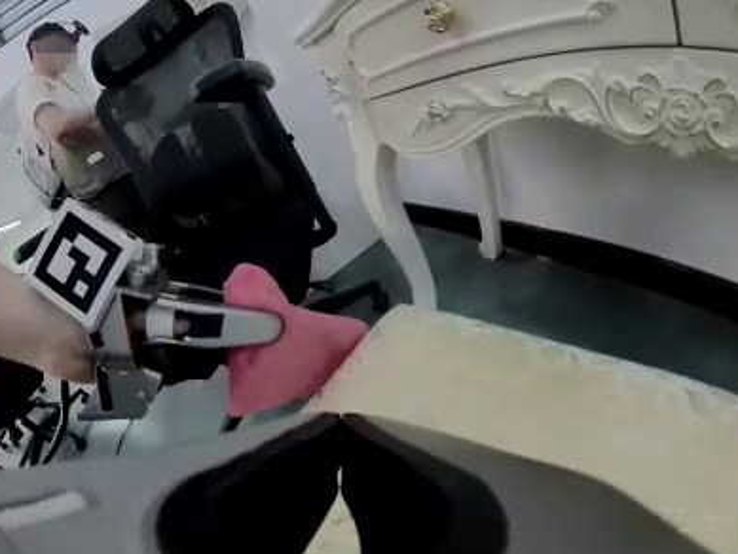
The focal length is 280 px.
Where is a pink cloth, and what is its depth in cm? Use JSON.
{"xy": [270, 376], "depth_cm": 23.8}
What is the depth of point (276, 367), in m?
0.241
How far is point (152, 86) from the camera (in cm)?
66.6
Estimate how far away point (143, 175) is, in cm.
73.0
